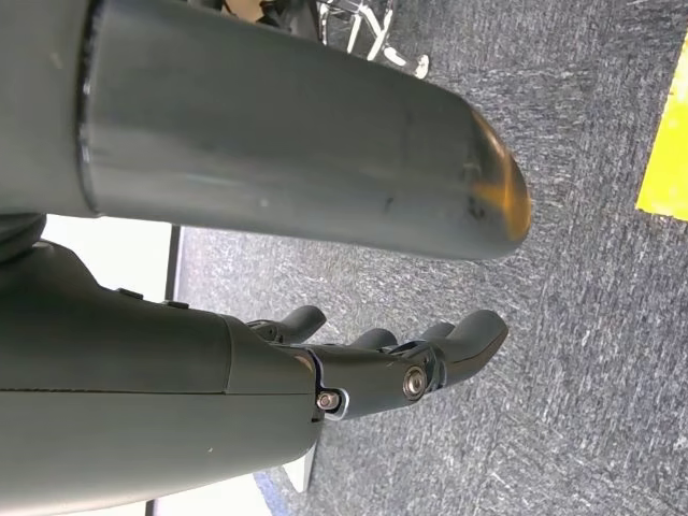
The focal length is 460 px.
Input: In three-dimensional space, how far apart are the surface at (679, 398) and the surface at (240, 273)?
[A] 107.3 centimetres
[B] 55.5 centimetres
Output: [A]
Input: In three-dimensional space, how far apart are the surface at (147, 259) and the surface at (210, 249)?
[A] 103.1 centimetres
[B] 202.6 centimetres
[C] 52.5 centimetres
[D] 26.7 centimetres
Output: [D]
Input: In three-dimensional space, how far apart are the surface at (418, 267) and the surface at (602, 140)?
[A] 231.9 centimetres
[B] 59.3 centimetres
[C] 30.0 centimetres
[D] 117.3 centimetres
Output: [C]
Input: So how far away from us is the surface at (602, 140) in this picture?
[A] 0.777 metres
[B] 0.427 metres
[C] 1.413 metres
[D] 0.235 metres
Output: [B]
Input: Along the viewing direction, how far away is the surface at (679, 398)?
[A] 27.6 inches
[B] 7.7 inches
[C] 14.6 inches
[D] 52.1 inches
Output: [C]
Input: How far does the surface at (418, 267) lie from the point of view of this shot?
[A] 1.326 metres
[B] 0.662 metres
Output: [B]
